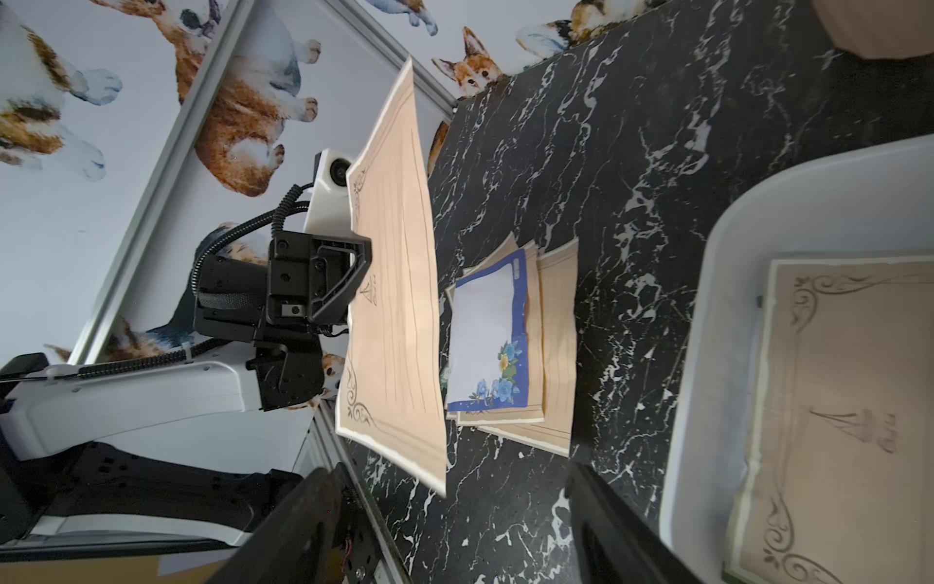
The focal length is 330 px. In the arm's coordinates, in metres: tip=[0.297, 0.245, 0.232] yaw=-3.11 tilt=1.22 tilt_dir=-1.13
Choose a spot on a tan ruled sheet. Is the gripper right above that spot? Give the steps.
Tan ruled sheet: at (390, 414)
Where the gripper would land: (661, 504)
Error right in the picture ≈ -0.087 m
Error up in the picture ≈ 0.040 m
Picture right, in the arm's axes = (cos(yaw), sin(yaw)) = (cos(-3.11), sin(-3.11)) = (-1.000, -0.032)
Picture up, in the arm's axes = (-sin(yaw), cos(yaw)) = (0.032, -1.000)
Move = error right × picture right + error up × picture up = -0.087 × (-1.000, -0.032) + 0.040 × (0.032, -1.000) = (0.088, -0.037) m
Goal = tip + move = (0.297, 0.245) + (0.088, -0.037) = (0.385, 0.208) m
Distance to move = √(0.088² + (-0.037)²) = 0.095 m
Lined up (within 0.02 m)? 0.095 ≥ 0.02, so no
